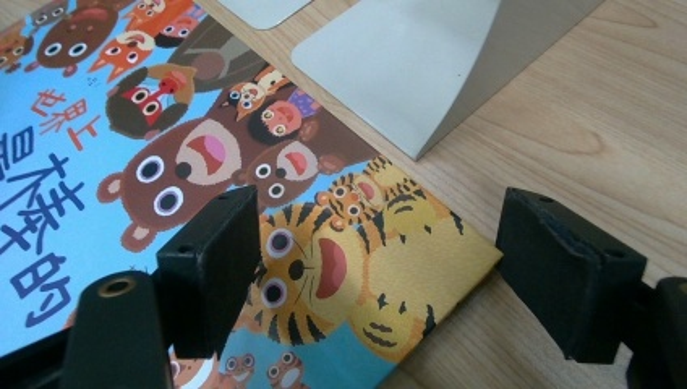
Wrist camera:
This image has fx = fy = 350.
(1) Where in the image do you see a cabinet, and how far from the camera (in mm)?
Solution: Not in view.
(2) Where in the image do you see a book, and how far from the camera (in mm)?
Solution: (x=381, y=274), 101 mm
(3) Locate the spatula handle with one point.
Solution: Spatula handle not found.
